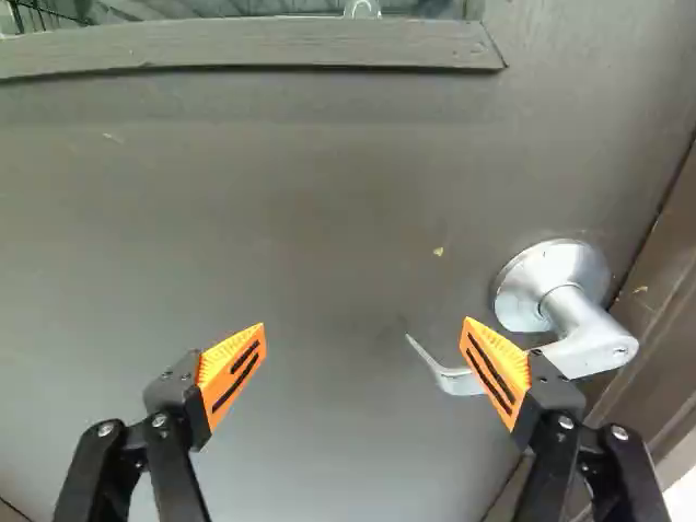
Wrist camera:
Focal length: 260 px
For this image, determine the depth of the spot at column 379, row 368. Round it. Spell it out.
Twenty-five centimetres
Distance of the spot at column 345, row 135 from the lens? Round it. Spell it out.
Seventeen centimetres
Measure the round plate located at column 522, row 286 to the spot at column 471, row 122, straight line. Round it. Spell it out.
Thirteen centimetres
What's the depth of the round plate located at column 522, row 286 in this frame? Round it. Spell it out.
Twenty centimetres
What distance is there between the spot at column 621, row 232 and the spot at column 345, row 135? Round it. Spell it out.
Twenty-one centimetres
Could you estimate how far the spot at column 483, row 149 is from the camera? Round it. Spell it out.
Seventeen centimetres
What's the depth of the spot at column 150, row 154 in this frame? Round it. Spell it out.
Eighteen centimetres
